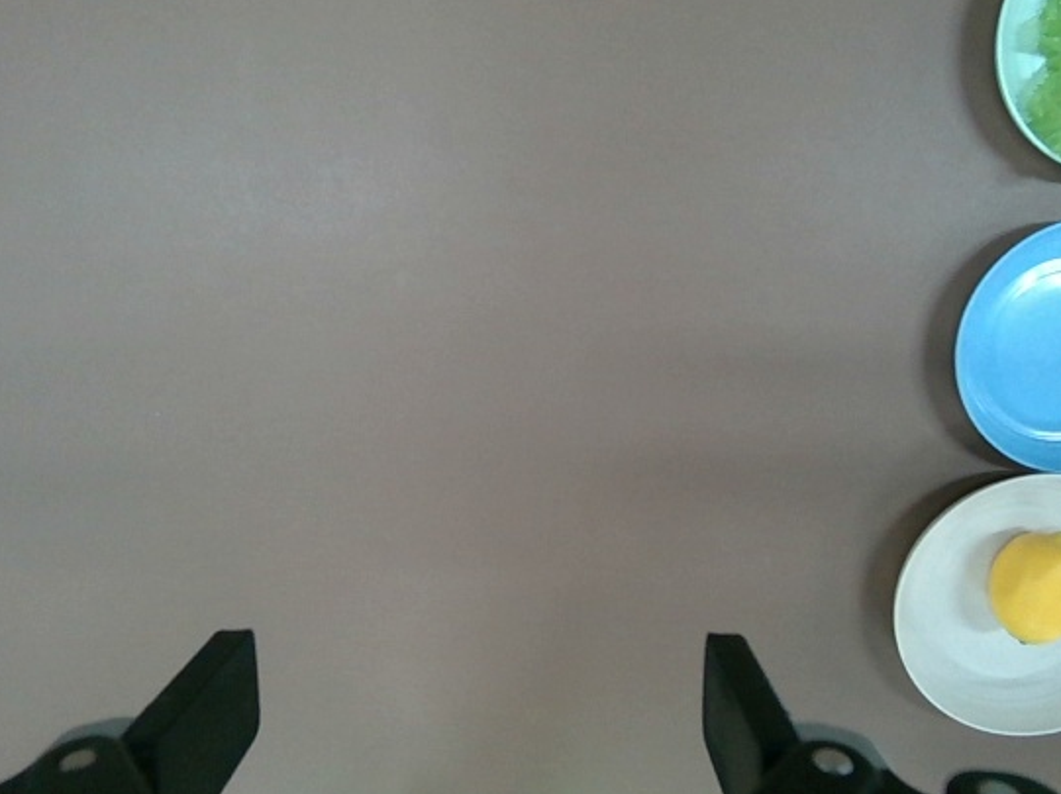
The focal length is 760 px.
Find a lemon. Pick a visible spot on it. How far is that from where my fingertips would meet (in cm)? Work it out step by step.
Where the fingertips would meet: at (480, 676), depth ≈ 16.4 cm
Lemon: at (1042, 571), depth ≈ 57.5 cm
Ahead = object depth - fingertip depth = 57.5 - 16.4 = 41.1 cm
Right of the fingertips ≈ 40.3 cm
Down from the fingertips ≈ 7.7 cm
Straight-line distance = sqrt(ahead^2 + right^2 + down^2) = sqrt(41.1^2 + 40.3^2 + 7.7^2) = 58.1 cm
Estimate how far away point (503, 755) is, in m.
0.669
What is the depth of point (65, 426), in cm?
62.5
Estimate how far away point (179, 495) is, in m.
0.633
